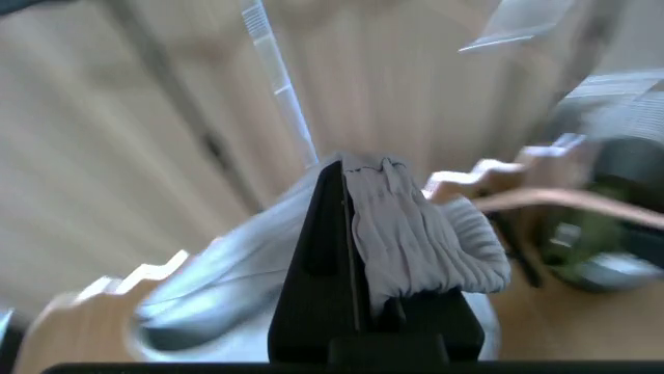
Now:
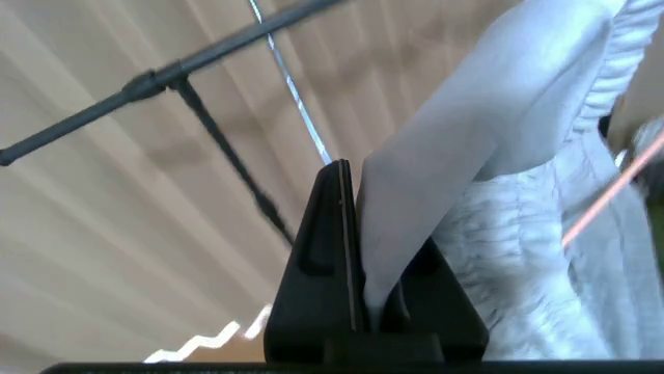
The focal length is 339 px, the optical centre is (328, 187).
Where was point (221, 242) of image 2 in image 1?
[169, 178]
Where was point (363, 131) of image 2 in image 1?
[326, 75]
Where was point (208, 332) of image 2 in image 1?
[155, 261]
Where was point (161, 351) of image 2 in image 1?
[104, 278]
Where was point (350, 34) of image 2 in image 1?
out of view
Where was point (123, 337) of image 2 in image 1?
[66, 265]
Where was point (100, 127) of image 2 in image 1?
[16, 34]
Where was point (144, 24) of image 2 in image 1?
out of view
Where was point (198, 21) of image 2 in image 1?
out of view
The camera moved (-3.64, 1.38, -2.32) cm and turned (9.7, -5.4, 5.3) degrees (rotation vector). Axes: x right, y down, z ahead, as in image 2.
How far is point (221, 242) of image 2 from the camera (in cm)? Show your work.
In image 1: (169, 178)
Lens distortion: small
Without the rotation = (169, 178) rotated by (-9.7, 5.4, -5.3) degrees = (207, 248)
Disparity in x = 207 - 221 = -14 px
Pixels from centre = 207 - 328 = -121 px
Depth = (focal length * move right - pixels from centre * move ahead) / disparity = (339 * (-3.64) - (-121) * (-2.32)) / (-14) = (-1233.96 - 280.72) / (-14) = -1514.68 / (-14) = 108.2 cm
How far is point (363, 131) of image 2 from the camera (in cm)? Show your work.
In image 1: (326, 75)
Lens distortion: small
Without the rotation = (326, 75) rotated by (-9.7, 5.4, -5.3) degrees = (350, 135)
Disparity in x = 350 - 363 = -13 px
Pixels from centre = 350 - 328 = 22 px
Depth = (focal length * move right - pixels from centre * move ahead) / disparity = (339 * (-3.64) - 22 * (-2.32)) / (-13) = (-1233.96 - (-51.04)) / (-13) = -1182.92 / (-13) = 91.0 cm
